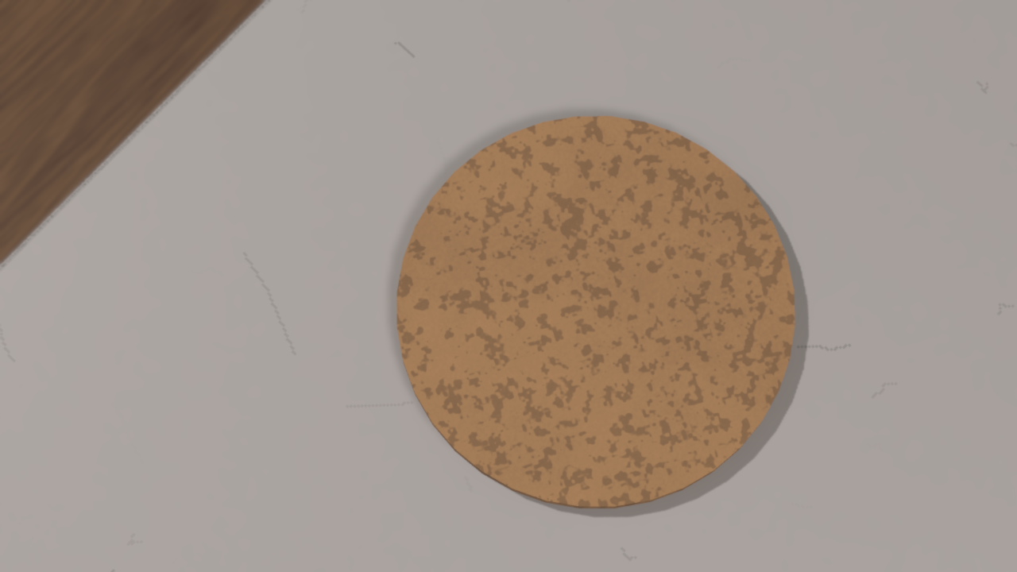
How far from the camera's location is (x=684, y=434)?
0.580m

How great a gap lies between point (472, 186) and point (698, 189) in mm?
54

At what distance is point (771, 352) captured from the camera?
1.915ft

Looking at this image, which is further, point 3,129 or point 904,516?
point 3,129

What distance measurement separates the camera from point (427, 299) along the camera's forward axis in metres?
0.586

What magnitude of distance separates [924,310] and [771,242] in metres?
0.040

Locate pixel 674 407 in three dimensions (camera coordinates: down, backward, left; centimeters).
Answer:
(2.8, -58.1, -3.9)

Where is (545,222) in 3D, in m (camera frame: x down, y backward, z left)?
(-0.015, -0.590, -0.009)

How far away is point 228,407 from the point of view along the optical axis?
0.585 metres

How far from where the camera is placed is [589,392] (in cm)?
58.2

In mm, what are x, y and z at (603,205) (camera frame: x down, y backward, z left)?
(-19, -591, -23)

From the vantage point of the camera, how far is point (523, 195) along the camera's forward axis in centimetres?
59.1

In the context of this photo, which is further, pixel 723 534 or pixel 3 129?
pixel 3 129

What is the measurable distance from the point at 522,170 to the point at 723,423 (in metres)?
0.077

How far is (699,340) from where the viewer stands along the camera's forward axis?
58.4 centimetres

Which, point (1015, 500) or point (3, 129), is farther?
point (3, 129)

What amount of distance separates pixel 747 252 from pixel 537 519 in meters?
0.081

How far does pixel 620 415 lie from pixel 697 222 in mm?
50

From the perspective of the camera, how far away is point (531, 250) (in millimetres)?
588

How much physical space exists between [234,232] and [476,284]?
60 mm

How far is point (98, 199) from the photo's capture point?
0.595 m
